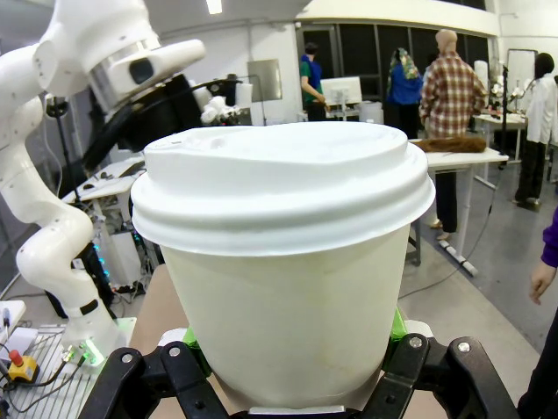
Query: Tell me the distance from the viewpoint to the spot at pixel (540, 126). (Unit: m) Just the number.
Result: 2.464
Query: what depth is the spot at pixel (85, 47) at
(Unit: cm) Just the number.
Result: 24.7
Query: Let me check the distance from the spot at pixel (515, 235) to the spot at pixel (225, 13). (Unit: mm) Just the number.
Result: 5212
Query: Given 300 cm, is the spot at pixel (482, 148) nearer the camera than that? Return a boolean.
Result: true
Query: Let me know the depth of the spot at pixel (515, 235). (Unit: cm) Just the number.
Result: 235.2
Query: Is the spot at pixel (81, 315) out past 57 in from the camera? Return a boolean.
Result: false
